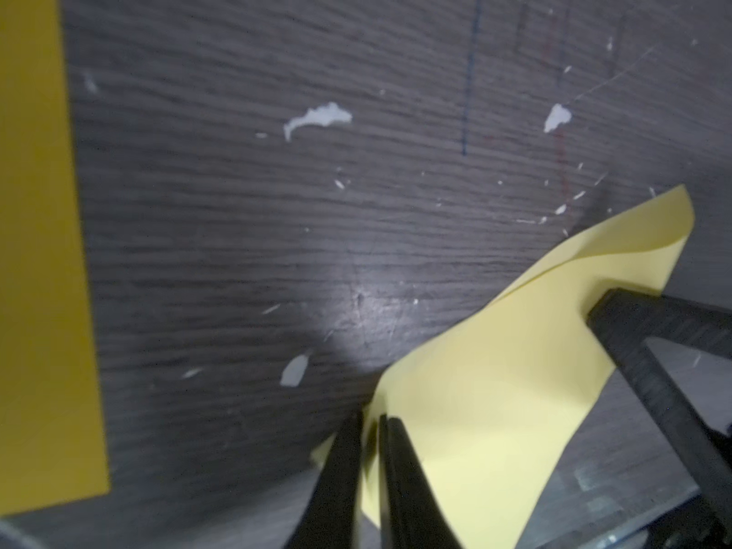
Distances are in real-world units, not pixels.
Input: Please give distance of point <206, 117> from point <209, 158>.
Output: 0.3 in.
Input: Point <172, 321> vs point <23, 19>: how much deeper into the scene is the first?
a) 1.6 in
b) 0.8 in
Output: b
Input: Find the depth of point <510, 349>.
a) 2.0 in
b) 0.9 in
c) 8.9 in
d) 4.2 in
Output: d
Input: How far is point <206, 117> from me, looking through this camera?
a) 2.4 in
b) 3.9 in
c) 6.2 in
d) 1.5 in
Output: a
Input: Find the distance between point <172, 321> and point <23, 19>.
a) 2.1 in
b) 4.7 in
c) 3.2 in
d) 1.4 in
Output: a
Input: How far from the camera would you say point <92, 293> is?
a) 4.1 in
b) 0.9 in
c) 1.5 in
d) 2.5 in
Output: d
